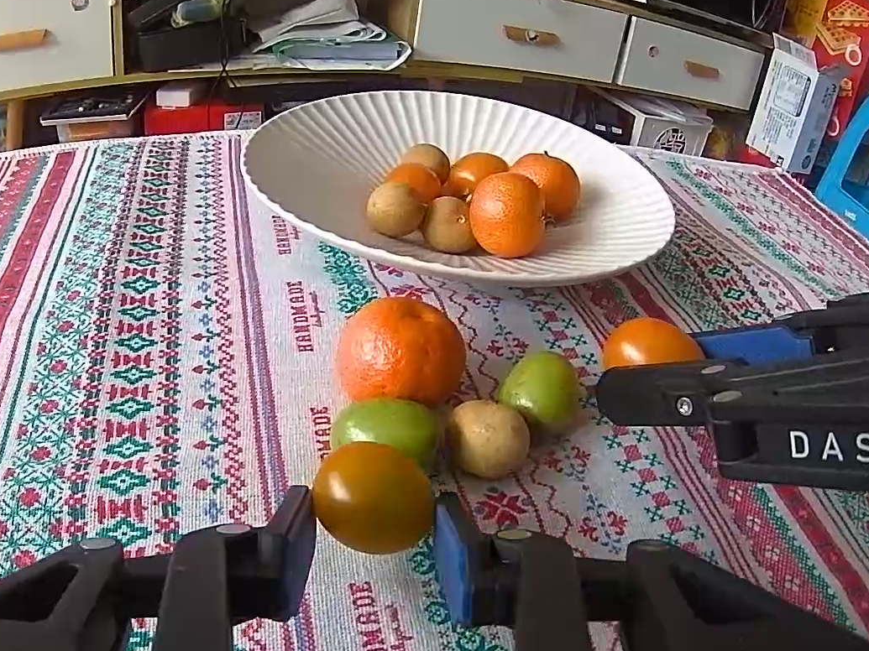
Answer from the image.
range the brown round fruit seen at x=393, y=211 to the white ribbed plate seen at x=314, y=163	7cm
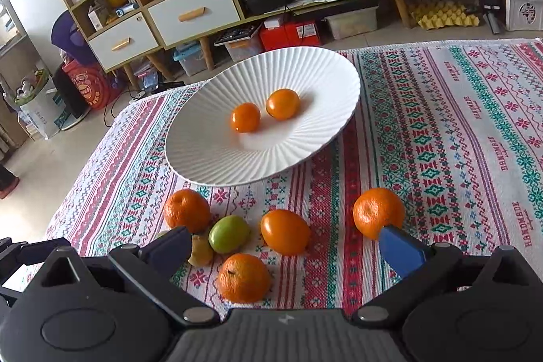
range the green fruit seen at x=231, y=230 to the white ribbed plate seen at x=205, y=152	10cm
